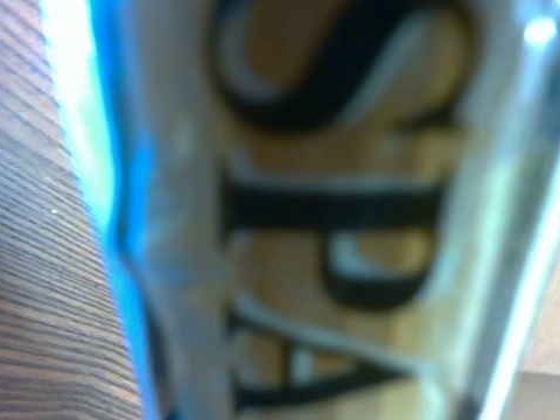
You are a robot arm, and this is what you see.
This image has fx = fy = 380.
For the spot at (18, 396) and the spot at (106, 397), whose distance to the camera is larger?
1. the spot at (18, 396)
2. the spot at (106, 397)
Answer: 2.
In this image, which is closer: the spot at (28, 316) or the spot at (100, 358)?
1. the spot at (100, 358)
2. the spot at (28, 316)
Answer: 2.
Estimate how far from the lens the spot at (23, 203) is.
1. 16 centimeters
2. 5 centimeters
3. 9 centimeters
Answer: 1.
Tell me the distance from the viewpoint to the spot at (43, 189).
1. 134 centimeters
2. 33 centimeters
3. 16 centimeters
4. 66 centimeters
Answer: 3.
What's the range from the camera to the spot at (84, 321)?
1. 6 centimeters
2. 10 centimeters
3. 17 centimeters
4. 3 centimeters
Answer: 3.
Could you work out the distance between the spot at (84, 321) and the spot at (43, 189)?
1. 3 centimeters
2. 6 centimeters
Answer: 2.
